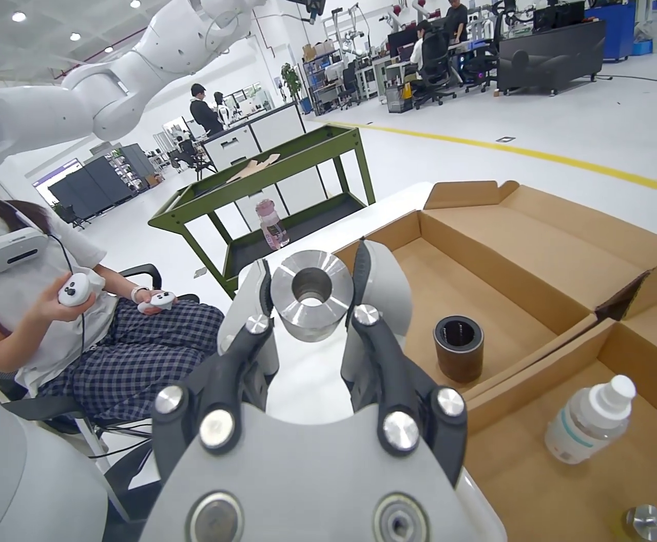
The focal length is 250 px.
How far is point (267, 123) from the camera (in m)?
1.612
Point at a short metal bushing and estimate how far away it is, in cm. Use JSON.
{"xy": [457, 335], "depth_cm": 28.8}
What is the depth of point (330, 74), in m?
5.033
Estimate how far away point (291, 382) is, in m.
0.388
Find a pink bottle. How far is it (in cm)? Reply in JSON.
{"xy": [274, 232], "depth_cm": 107.2}
